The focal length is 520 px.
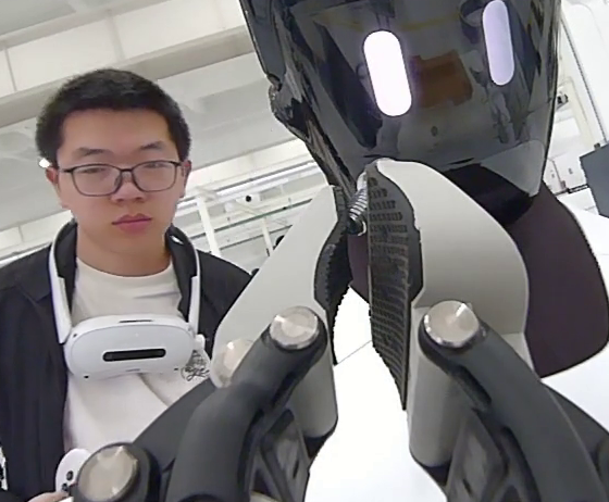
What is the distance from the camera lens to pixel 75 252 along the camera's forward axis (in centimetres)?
83.7

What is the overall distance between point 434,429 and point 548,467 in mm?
29

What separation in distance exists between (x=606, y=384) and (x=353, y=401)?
0.367ft

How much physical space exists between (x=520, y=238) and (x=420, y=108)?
0.094 metres

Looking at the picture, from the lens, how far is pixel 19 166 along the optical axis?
6.103 m

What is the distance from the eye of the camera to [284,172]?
588.3 centimetres

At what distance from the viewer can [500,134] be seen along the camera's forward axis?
0.234m

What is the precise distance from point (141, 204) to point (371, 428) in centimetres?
58.9

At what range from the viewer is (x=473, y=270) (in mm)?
97

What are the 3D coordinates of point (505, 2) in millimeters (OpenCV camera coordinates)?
(79, -103, 200)

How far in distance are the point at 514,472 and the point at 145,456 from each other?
0.051m

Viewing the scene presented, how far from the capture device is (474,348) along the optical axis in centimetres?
8.2

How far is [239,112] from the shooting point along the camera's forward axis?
5854 mm

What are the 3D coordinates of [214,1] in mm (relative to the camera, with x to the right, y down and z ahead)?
(-800, -2047, 4326)

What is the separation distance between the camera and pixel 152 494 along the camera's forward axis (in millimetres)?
77

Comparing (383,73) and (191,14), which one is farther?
(191,14)

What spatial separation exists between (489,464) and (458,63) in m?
0.178

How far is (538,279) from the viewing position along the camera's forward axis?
24.4 cm

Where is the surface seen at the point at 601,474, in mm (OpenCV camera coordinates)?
(39, 31, 68)
